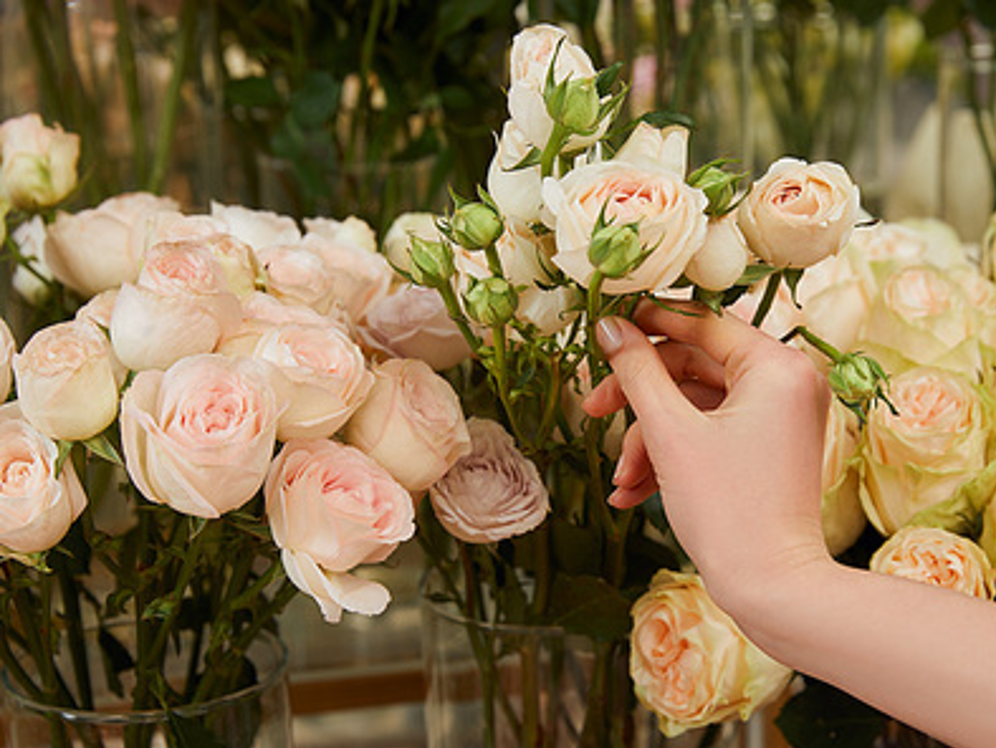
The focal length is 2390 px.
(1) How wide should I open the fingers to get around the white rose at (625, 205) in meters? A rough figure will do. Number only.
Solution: 0.07
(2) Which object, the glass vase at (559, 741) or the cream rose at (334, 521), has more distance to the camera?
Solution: glass vase
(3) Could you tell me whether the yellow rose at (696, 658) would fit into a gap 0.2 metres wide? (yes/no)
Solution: yes
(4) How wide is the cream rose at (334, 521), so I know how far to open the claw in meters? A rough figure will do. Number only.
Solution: 0.08
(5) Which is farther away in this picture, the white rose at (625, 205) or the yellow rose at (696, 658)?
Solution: yellow rose
